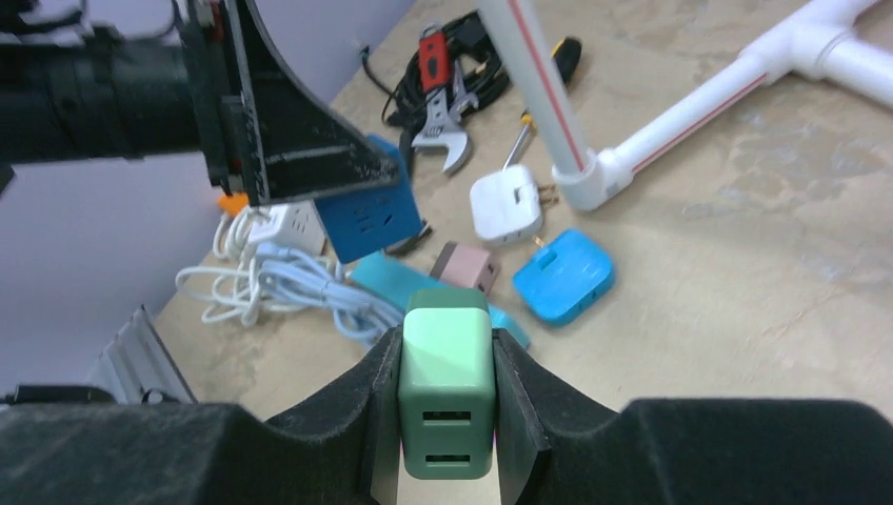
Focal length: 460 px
- Suppose the plug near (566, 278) slid a tiny bit left within the picture. Would its on-screen distance from the blue adapter near (370, 218) grow?
- No.
- If this photo were rotated 90 degrees clockwise, would the blue adapter near (370, 218) end up below or above the plug?
- Above.
- In a depth map from this camera where larger values mean farther, would the green adapter near (448, 376) have a smaller value than the plug?
- Yes.
- If a depth image from this camera shows near things brighter, would the green adapter near (448, 376) appear brighter than the blue adapter near (370, 218)?
- Yes.
- After applying np.flipud to the image, which would appear lower, the plug or the green adapter near (448, 376)?
- The plug.
